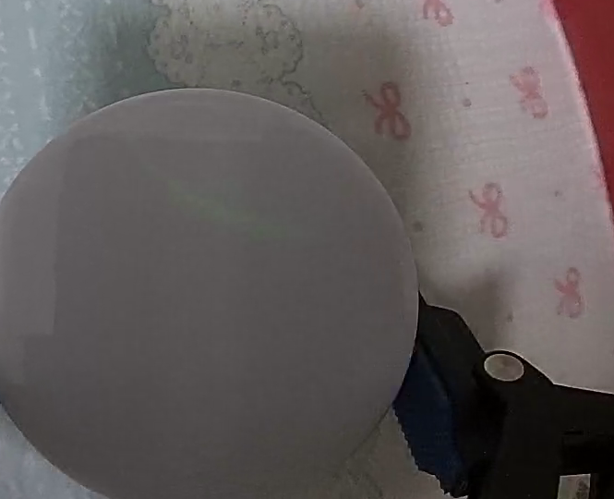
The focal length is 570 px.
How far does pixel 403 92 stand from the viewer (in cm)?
13.7

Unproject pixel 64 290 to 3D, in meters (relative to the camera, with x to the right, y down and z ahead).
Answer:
(-0.036, 0.007, 0.080)

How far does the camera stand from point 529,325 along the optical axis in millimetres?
148

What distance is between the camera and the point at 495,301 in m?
0.145

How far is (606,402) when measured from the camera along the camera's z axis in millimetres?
84

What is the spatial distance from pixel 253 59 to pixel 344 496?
0.112m

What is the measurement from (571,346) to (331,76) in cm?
10.3

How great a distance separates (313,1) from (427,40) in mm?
32

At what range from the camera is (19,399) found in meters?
0.080

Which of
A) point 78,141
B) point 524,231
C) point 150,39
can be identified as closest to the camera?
point 78,141

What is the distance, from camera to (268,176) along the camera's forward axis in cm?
8.3

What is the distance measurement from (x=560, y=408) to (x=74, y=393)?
74 millimetres

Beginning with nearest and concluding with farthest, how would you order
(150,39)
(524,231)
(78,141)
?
(78,141) < (150,39) < (524,231)

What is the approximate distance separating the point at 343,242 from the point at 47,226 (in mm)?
44

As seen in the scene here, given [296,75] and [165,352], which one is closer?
[165,352]

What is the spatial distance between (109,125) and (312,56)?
0.068 metres

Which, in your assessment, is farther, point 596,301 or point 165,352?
point 596,301

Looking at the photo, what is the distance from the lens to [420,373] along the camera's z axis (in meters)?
0.093

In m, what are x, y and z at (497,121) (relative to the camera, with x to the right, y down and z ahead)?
(0.051, -0.031, 0.143)

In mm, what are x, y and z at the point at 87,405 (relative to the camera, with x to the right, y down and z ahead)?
(-32, 26, 82)

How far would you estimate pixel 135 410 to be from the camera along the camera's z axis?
0.083 metres

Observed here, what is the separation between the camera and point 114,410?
0.271 ft
